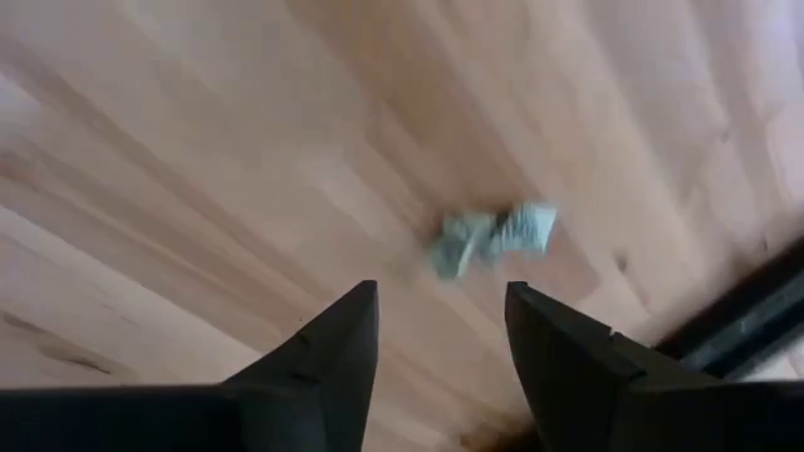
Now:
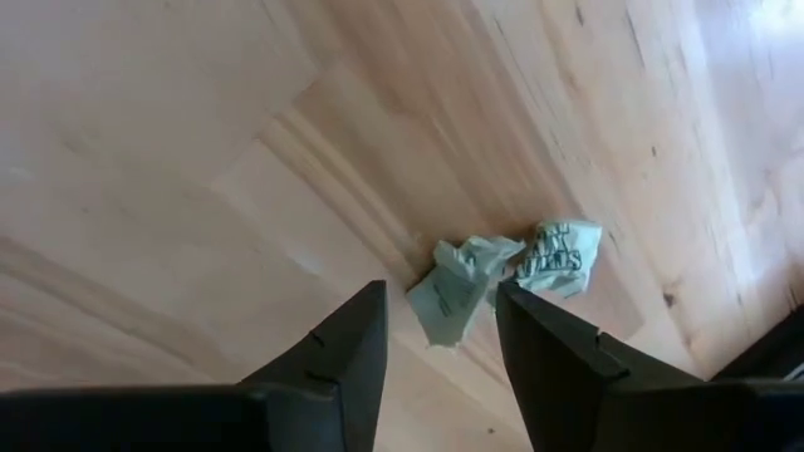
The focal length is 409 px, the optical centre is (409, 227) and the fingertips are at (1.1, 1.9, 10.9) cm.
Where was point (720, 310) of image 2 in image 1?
[668, 276]
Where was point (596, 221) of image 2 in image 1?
[553, 204]
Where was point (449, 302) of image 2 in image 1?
[451, 252]
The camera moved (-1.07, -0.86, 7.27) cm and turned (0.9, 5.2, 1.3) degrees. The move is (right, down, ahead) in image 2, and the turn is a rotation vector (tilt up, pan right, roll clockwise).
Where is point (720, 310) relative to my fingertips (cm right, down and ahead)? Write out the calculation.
Match in image 1: (668, 276)
Lens distortion: small
Corrected for the turn = (668, 276) rotated by (-0.9, -5.2, -1.3) degrees = (620, 275)
Disparity in x = 620 − 720 = -100 px
Pixels from centre = 620 − 409 = 211 px
Depth = (focal length × move right − pixels from centre × move ahead) / disparity = (409 × (-1.07) − 211 × 7.27) / (-100) = (-437.63 − 1533.97) / (-100) = -1971.6 / (-100) = 19.7 cm
Right of the camera ≈ 15.2 cm
Down from the camera ≈ 4.1 cm
Offset = (right, down, depth) − fingertips = (15.2, 4.1, 19.7) − (1.1, 1.9, 10.9) = (14.1, 2.2, 8.8) cm
Would the fingertips close on that exact spot? no
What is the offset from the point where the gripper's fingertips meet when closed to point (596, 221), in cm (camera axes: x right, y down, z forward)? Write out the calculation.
Match in image 1: (553, 204)
Lens distortion: small
Corrected for the turn = (553, 204) rotated by (-0.9, -5.2, -1.3) degrees = (512, 208)
Disparity in x = 512 − 596 = -84 px
Pixels from centre = 512 − 409 = 103 px
Depth = (focal length × move right − pixels from centre × move ahead) / disparity = (409 × (-1.07) − 103 × 7.27) / (-84) = (-437.63 − 748.81) / (-84) = -1186.44 / (-84) = 14.1 cm
Right of the camera = (x − centre x) × depth / focal length = (596 − 409) × 14.1 / 409 = 6.4 cm
Down from the camera = (y − centre y) × depth / focal length = (221 − 227) × 14.1 / 409 = -0.2 cm
Offset = (right, down, depth) − fingertips = (6.4, -0.2, 14.1) − (1.1, 1.9, 10.9) = (5.3, -2.1, 3.2) cm
Would the fingertips close on that exact spot? no
